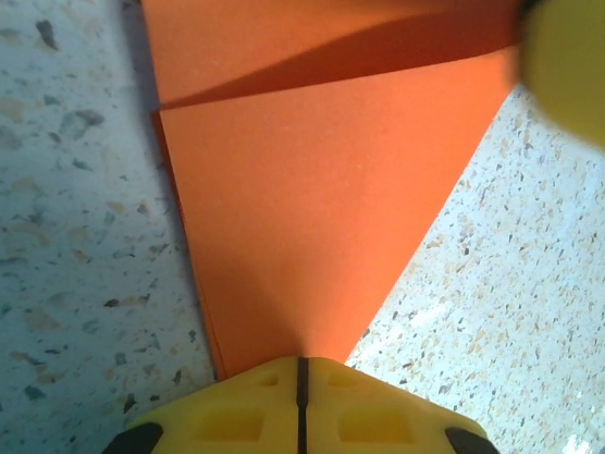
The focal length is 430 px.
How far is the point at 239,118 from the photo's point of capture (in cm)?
7.2

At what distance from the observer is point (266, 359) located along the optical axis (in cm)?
8.8

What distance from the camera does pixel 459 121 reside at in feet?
0.35

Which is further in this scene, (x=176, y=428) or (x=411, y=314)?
(x=411, y=314)

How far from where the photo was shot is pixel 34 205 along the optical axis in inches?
2.34

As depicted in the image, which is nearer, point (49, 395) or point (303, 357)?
point (49, 395)

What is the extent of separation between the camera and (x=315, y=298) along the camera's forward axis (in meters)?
0.09

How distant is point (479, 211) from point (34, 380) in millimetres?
111

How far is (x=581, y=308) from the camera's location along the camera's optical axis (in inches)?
7.01

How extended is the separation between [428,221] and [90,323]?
0.08 meters

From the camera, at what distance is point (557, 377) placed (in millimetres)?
180

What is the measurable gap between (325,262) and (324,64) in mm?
40

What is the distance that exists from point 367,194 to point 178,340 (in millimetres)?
48

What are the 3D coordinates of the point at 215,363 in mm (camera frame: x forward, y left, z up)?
(82, 17, -26)

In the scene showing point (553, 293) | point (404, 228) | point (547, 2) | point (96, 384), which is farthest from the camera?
point (553, 293)

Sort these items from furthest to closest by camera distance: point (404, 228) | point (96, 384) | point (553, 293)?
1. point (553, 293)
2. point (404, 228)
3. point (96, 384)

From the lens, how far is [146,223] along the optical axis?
6.9 cm

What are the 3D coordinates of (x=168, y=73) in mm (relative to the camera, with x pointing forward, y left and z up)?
(64, 20, 23)

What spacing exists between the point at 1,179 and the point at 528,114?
129 mm

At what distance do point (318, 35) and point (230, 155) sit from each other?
28mm

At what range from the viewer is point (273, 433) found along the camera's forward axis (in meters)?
0.06

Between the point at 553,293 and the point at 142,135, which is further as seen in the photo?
the point at 553,293

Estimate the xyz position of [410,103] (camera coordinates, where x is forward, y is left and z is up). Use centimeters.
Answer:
(9.4, -2.4, 2.7)
